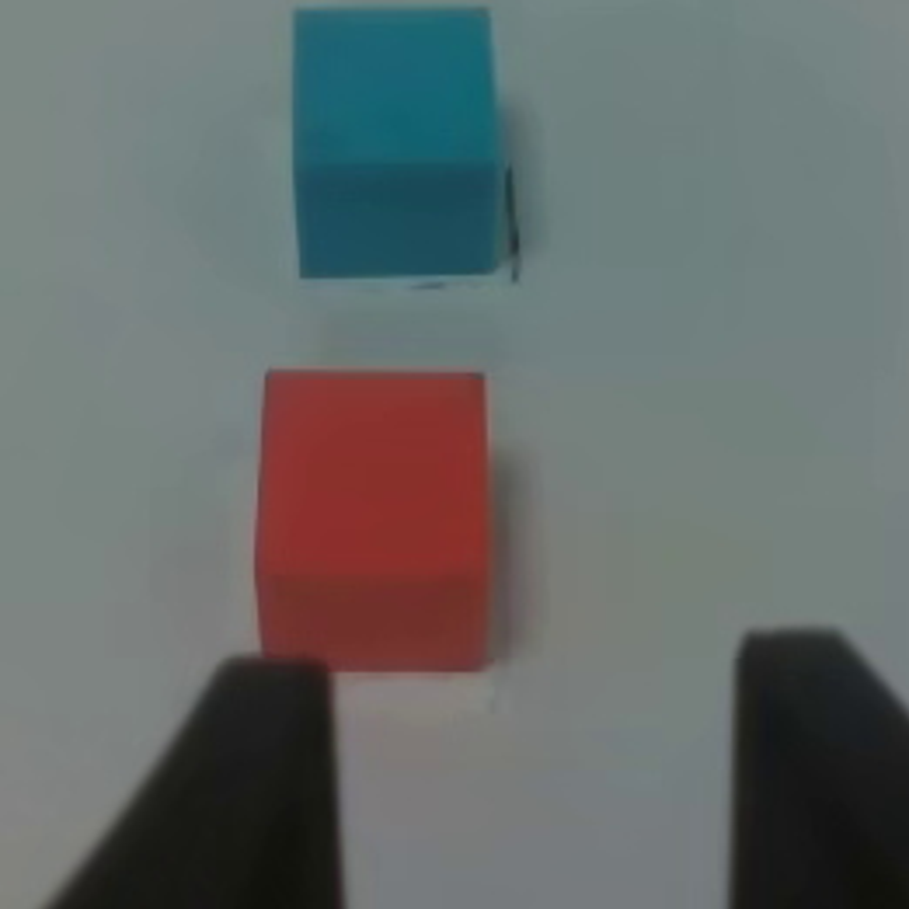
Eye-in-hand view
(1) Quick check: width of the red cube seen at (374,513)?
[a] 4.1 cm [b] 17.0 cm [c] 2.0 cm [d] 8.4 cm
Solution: a
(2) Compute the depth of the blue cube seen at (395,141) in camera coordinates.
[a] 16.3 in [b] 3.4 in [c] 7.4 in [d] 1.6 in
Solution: a
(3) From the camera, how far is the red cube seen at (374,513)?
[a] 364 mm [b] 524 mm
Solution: a
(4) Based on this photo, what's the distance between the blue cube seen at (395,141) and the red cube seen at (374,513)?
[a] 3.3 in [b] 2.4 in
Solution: a
